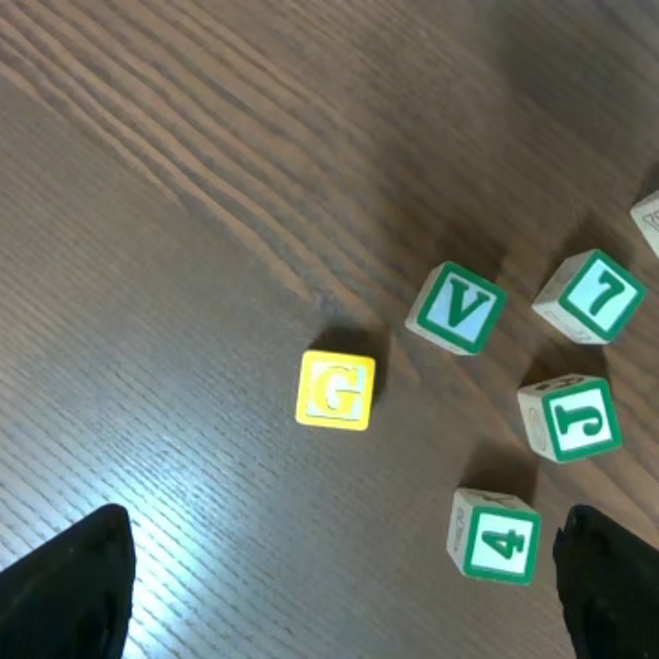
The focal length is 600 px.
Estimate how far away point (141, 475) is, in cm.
27.1
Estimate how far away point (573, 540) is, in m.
0.090
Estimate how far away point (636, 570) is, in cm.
7.2
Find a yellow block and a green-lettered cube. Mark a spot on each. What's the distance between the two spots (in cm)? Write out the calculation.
Yellow block: pixel (334, 396), depth ≈ 24.5 cm
Green-lettered cube: pixel (493, 533), depth ≈ 24.7 cm
Difference in the image plane ≈ 8.8 cm
Depth difference = 24.7 - 24.5 = 0.2 cm
Straight-line distance = sqrt(difference in the image plane^2 + depth difference^2) = sqrt(8.8^2 + 0.2^2) = 8.8 cm
